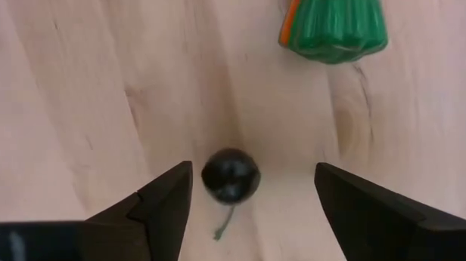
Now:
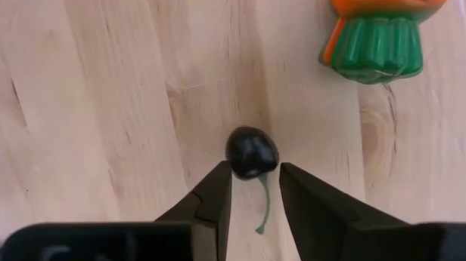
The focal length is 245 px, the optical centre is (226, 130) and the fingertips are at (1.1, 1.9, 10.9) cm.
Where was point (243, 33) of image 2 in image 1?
[199, 23]
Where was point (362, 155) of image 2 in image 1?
[338, 146]
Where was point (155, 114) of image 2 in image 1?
[115, 116]
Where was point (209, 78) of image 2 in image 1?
[169, 73]
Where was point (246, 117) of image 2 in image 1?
[211, 113]
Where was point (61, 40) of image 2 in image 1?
[7, 40]
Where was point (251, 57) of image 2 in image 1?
[211, 50]
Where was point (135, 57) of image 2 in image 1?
[89, 56]
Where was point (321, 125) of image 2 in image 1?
[291, 116]
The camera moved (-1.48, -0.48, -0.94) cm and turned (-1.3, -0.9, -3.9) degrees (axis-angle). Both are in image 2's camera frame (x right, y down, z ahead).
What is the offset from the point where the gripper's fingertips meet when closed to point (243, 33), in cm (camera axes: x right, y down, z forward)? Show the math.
In image 1: (199, 23)
Lens distortion: small
Corrected for the turn = (199, 23) rotated by (1.3, 0.9, 3.9) degrees = (210, 15)
Disparity in x = 210 - 243 = -33 px
Pixels from centre = 210 - 226 = -16 px
Depth = (focal length * move right - pixels from centre * move ahead) / disparity = (245 * (-1.48) - (-16) * (-0.94)) / (-33) = (-362.6 - 15.04) / (-33) = -377.64 / (-33) = 11.4 cm
Right of the camera = (x - centre x) * depth / focal length = (243 - 226) * 11.4 / 245 = 0.8 cm
Down from the camera = (y - centre y) * depth / focal length = (33 - 130) * 11.4 / 245 = -4.5 cm
From the fingertips = (right, down, depth) - fingertips = (0.8, -4.5, 11.4) - (1.1, 1.9, 10.9) = (-0.3, -6.4, 0.5) cm
Would the fingertips close on that exact spot? no
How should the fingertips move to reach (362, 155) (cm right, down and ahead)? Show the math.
In image 1: (338, 146)
Lens distortion: small
Corrected for the turn = (338, 146) rotated by (1.3, 0.9, 3.9) degrees = (341, 148)
Disparity in x = 341 - 362 = -21 px
Pixels from centre = 341 - 226 = 115 px
Depth = (focal length * move right - pixels from centre * move ahead) / disparity = (245 * (-1.48) - 115 * (-0.94)) / (-21) = (-362.6 - (-108.1)) / (-21) = -254.5 / (-21) = 12.1 cm
Right of the camera = (x - centre x) * depth / focal length = (362 - 226) * 12.1 / 245 = 6.7 cm
Down from the camera = (y - centre y) * depth / focal length = (155 - 130) * 12.1 / 245 = 1.2 cm
From the fingertips = (right, down, depth) - fingertips = (6.7, 1.2, 12.1) - (1.1, 1.9, 10.9) = (5.6, -0.7, 1.2) cm
Would the fingertips close on that exact spot? no
